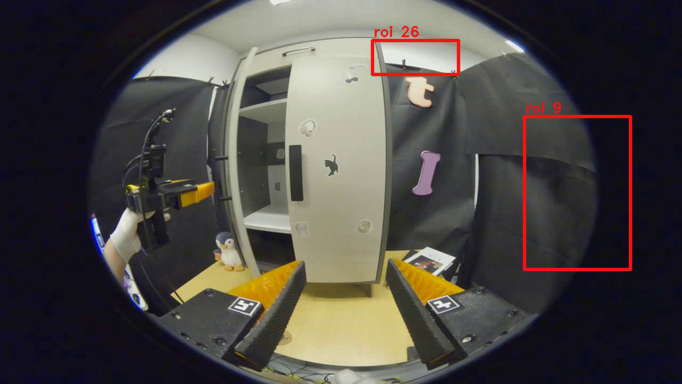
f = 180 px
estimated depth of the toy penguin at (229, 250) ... 60.9cm
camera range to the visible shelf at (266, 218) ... 59.0cm
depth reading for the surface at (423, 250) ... 67.1cm
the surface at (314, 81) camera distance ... 35.0cm
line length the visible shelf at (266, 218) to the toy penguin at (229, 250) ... 28.9cm
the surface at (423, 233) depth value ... 100.0cm
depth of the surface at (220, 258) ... 67.5cm
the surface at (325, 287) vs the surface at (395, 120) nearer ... the surface at (325, 287)
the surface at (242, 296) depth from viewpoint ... 7.5cm
